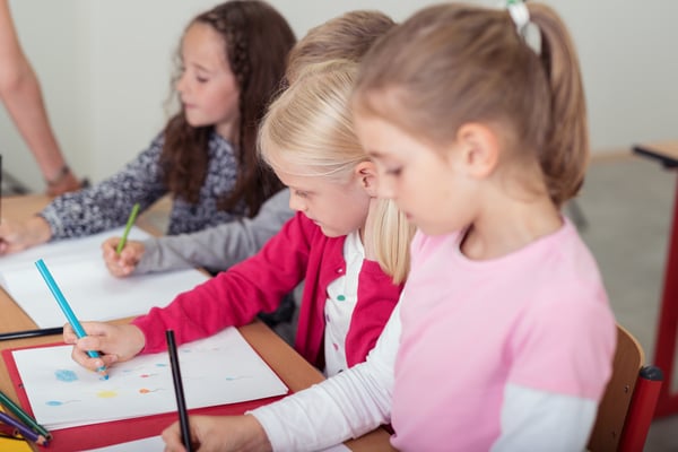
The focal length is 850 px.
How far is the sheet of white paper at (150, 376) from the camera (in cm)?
103.3
